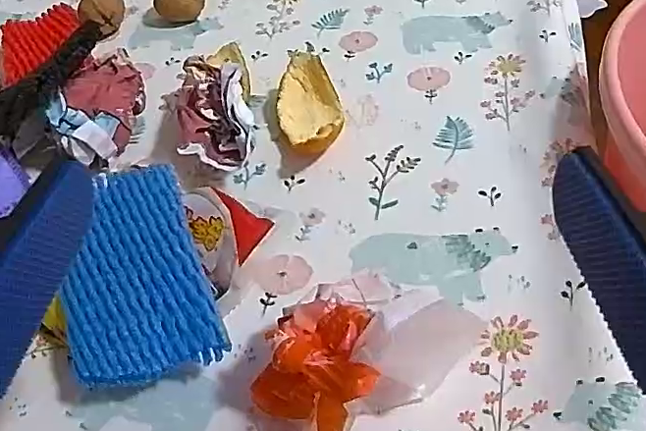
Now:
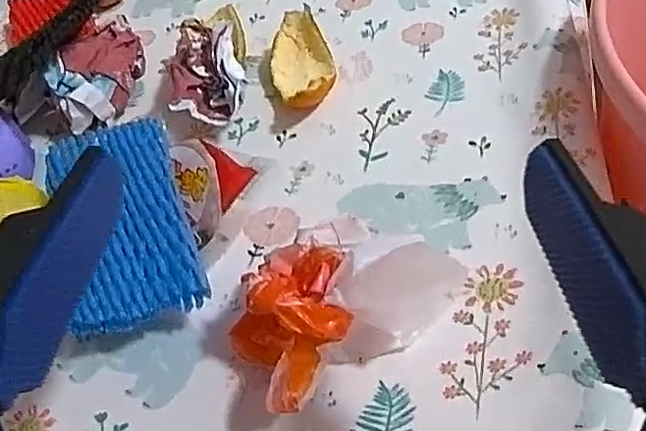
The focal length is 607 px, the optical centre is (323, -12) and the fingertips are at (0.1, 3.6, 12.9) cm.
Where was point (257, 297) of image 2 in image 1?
[285, 356]
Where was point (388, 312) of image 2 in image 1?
[411, 367]
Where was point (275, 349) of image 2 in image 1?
[299, 404]
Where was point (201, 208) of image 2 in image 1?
[215, 258]
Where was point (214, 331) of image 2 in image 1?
[231, 382]
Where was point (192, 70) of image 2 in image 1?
[201, 112]
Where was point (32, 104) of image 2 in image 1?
[31, 138]
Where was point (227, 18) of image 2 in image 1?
[233, 58]
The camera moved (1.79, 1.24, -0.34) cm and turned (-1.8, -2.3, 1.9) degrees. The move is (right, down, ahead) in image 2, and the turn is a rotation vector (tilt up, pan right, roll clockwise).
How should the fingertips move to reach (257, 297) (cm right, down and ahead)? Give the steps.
In image 1: (285, 356)
Lens distortion: large, but it has little effect on this depth
Without the rotation = (285, 356) rotated by (1.8, 2.3, -1.9) degrees = (322, 331)
Shift in x = 322 - 257 = 65 px
Pixels from centre = 322 - 323 = -1 px
Depth = (focal length * move right - pixels from centre * move ahead) / shift = (607 * 1.79 - (-1) * (-0.34)) / 65 = (1086.53 - 0.34) / 65 = 1086.19 / 65 = 16.7 cm
Right of the camera ≈ -2.0 cm
Down from the camera ≈ 9.4 cm
From the fingertips = (right, down, depth) - fingertips = (-2.0, 9.4, 16.7) - (0.1, 3.6, 12.9) = (-2.1, 5.8, 3.8) cm
If I closed now, would that point be between the fingertips? no
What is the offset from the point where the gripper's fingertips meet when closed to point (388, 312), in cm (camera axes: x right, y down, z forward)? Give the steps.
In image 1: (411, 367)
Lens distortion: too large to triangulate
Depth by eye ≈ 16.1 cm
Right of the camera ≈ 1.9 cm
Down from the camera ≈ 9.6 cm
From the fingertips = (right, down, depth) - fingertips = (1.9, 9.6, 16.1) - (0.1, 3.6, 12.9) = (1.8, 6.0, 3.2) cm
If I closed now, would that point be between the fingertips? no
